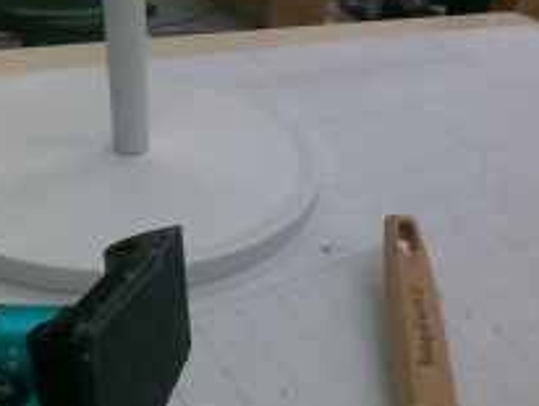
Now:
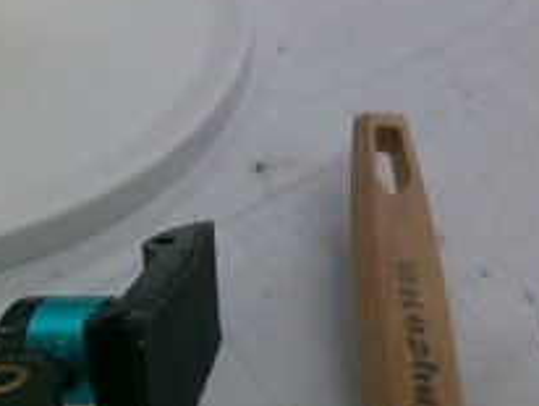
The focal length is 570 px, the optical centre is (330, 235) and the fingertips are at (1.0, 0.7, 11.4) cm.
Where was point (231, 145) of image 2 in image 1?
[308, 236]
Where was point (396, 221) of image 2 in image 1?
[410, 267]
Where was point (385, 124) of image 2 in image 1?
[404, 220]
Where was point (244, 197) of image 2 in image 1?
[317, 263]
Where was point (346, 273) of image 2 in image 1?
[381, 304]
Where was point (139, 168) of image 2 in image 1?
[257, 241]
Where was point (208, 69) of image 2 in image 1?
[295, 193]
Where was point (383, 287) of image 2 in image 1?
[403, 304]
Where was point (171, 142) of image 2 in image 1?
[275, 229]
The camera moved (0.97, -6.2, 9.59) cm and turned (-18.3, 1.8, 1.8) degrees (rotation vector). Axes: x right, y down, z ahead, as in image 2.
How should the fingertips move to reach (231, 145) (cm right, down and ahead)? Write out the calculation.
Same point in image 1: (308, 236)
Lens distortion: small
With the camera's turn undone = (308, 236) rotated by (18.3, -1.8, -1.8) degrees = (285, 48)
Parallax in y = 48 − 145 = -97 px
Pixels from centre = 48 − 235 = -187 px
Depth = (focal length × move down − pixels from centre × move ahead) / parallax = (570 × (-6.2) − (-187) × 9.59) / (-97) = (-3534 − (-1793.33)) / (-97) = -1740.67 / (-97) = 17.9 cm
Right of the camera = (x − centre x) × depth / focal length = (231 − 330) × 17.9 / 570 = -3.1 cm
Down from the camera = (y − centre y) × depth / focal length = (145 − 235) × 17.9 / 570 = -2.8 cm
Offset = (right, down, depth) − fingertips = (-3.1, -2.8, 17.9) − (1.0, 0.7, 11.4) = (-4.1, -3.5, 6.5) cm
Between the fingers? no
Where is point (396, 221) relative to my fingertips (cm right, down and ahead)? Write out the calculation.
Same point in image 1: (410, 267)
Lens distortion: small
With the camera's turn undone = (410, 267) rotated by (18.3, -1.8, -1.8) degrees = (392, 79)
Parallax in y = 79 − 221 = -142 px
Pixels from centre = 79 − 235 = -156 px
Depth = (focal length × move down − pixels from centre × move ahead) / parallax = (570 × (-6.2) − (-156) × 9.59) / (-142) = (-3534 − (-1496.04)) / (-142) = -2037.96 / (-142) = 14.4 cm
Right of the camera = (x − centre x) × depth / focal length = (396 − 330) × 14.4 / 570 = 1.7 cm
Down from the camera = (y − centre y) × depth / focal length = (221 − 235) × 14.4 / 570 = -0.4 cm
Offset = (right, down, depth) − fingertips = (1.7, -0.4, 14.4) − (1.0, 0.7, 11.4) = (0.7, -1.1, 3.0) cm
Between the fingers? no
